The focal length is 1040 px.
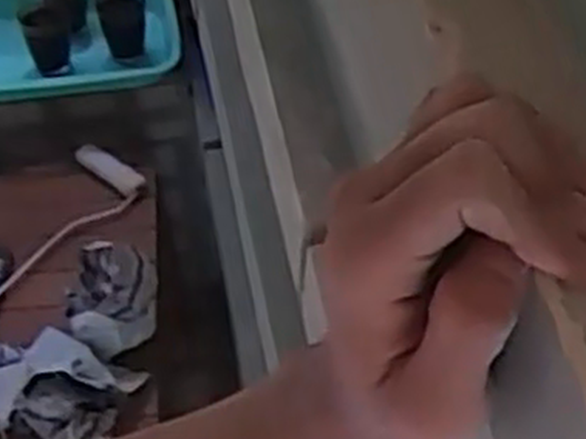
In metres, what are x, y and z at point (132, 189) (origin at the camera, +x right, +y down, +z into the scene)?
(-0.214, -0.041, 1.416)

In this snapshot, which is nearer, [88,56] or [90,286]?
[90,286]

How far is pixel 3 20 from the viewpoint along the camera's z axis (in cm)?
140.0

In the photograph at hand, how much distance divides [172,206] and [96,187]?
269mm

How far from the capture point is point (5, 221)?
1418 mm

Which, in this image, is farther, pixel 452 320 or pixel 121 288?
pixel 121 288

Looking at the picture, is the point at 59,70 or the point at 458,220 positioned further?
the point at 59,70

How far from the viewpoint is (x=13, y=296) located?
4.309 ft

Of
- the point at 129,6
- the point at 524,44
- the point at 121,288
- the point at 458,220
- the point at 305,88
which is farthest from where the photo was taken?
the point at 129,6

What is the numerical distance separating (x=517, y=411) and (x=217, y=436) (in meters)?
0.112

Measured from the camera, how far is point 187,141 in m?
1.574

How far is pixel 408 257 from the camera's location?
0.876 feet

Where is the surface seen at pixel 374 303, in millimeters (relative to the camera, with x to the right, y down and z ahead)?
(22, 23, 277)

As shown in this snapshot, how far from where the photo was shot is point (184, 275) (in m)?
1.764

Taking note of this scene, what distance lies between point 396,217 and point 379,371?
0.046 metres

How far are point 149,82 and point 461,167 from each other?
3.995ft

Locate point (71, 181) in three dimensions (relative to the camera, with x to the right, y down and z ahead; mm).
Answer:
(-296, -52, 1430)

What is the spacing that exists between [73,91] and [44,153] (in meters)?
0.108

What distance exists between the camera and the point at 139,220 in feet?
4.656

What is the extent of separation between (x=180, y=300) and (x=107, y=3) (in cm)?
57.5

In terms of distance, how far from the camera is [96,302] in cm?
121.1

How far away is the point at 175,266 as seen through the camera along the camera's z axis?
174.7cm

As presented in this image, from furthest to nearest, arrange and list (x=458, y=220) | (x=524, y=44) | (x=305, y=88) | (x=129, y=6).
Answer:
(x=129, y=6), (x=305, y=88), (x=524, y=44), (x=458, y=220)
